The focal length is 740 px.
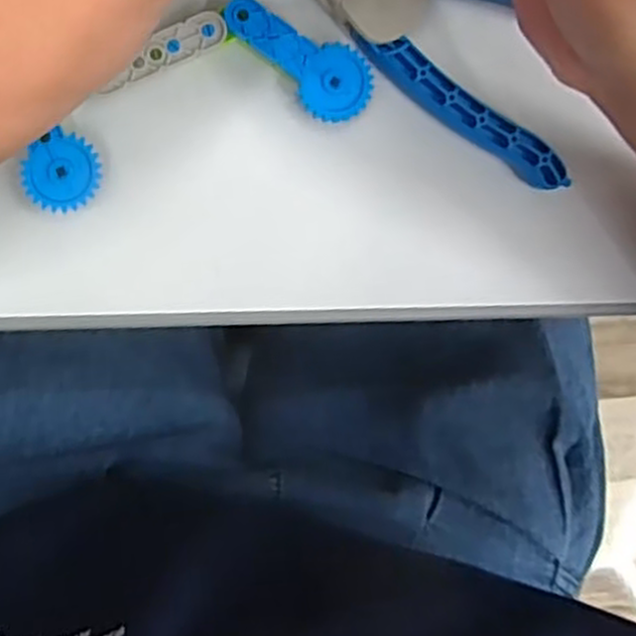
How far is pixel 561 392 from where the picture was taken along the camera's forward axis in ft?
1.552

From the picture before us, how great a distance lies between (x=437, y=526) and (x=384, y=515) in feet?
0.115

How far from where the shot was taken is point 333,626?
0.293m

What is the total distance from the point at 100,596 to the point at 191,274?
12.2 cm

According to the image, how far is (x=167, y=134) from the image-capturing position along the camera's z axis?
0.245m

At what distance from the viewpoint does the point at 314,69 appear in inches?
9.48

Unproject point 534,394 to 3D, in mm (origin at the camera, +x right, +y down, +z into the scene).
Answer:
(117, 36, 473)

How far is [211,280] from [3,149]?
0.398 ft

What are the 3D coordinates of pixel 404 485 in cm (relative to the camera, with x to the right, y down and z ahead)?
(4.1, 8.5, 45.1)

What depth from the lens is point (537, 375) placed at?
47.3 centimetres

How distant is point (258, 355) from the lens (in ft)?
1.810

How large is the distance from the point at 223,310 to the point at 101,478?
0.171 m

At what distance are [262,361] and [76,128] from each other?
32.5 centimetres

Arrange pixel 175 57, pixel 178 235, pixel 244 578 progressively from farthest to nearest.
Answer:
pixel 244 578 → pixel 178 235 → pixel 175 57

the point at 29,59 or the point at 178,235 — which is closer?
the point at 29,59

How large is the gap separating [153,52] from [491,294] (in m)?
0.146

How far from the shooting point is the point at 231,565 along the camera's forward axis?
0.335m

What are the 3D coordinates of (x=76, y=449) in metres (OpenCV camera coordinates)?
(-0.129, 0.067, 0.400)

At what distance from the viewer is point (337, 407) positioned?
0.472 meters

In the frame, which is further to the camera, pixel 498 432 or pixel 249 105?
pixel 498 432

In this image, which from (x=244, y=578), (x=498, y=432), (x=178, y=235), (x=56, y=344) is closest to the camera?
(x=178, y=235)

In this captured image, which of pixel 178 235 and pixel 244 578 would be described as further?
pixel 244 578

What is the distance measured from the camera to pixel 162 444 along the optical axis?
1.356 ft
